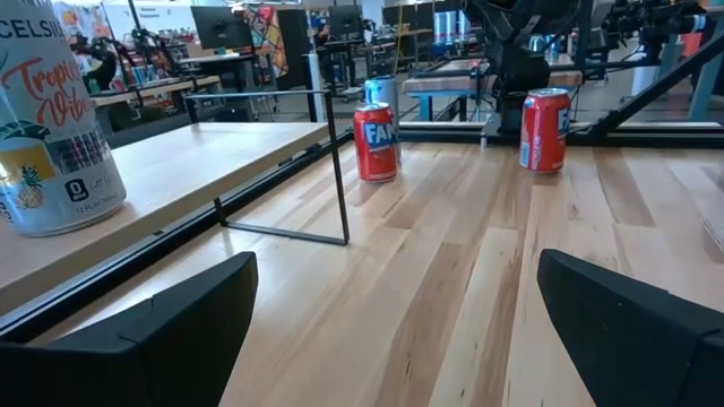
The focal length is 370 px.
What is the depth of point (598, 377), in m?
0.08
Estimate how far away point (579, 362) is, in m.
0.09
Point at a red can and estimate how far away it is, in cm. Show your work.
Pixel: (546, 107)
Edges: (542, 171), (548, 88)
Size in the image = √((548 − 542)² + (171 − 88)²) = 83 px
Real size ≈ 12.5 cm
Distance from the camera = focal length × real size / size in the image = 370 × 12.5 / 83 = 55.7 cm
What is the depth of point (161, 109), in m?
3.56
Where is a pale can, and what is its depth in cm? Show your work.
Pixel: (63, 191)
Edges: (63, 33), (63, 232)
Size in the image = 232 − 33 = 199 px
Real size ≈ 10.1 cm
Distance from the camera = focal length × real size / size in the image = 370 × 10.1 / 199 = 18.8 cm
